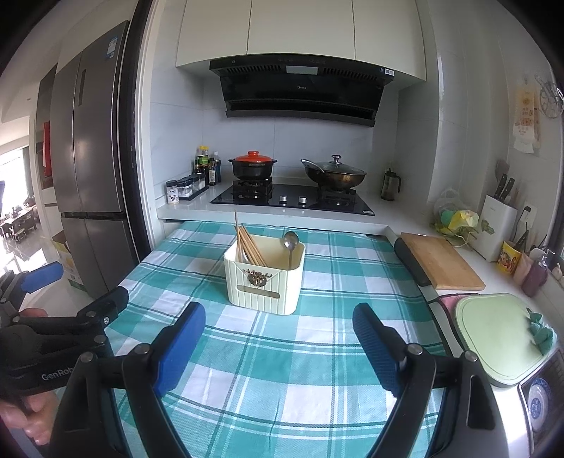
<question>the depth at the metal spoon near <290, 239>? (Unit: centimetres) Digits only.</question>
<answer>51.0</answer>
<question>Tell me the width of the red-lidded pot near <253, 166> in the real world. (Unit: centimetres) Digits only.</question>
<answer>20.3</answer>
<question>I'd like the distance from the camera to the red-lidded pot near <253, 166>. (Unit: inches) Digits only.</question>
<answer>39.8</answer>
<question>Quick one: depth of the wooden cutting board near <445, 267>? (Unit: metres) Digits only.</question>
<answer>0.502</answer>
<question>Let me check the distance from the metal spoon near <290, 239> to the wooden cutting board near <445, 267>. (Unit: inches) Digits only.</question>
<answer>18.7</answer>
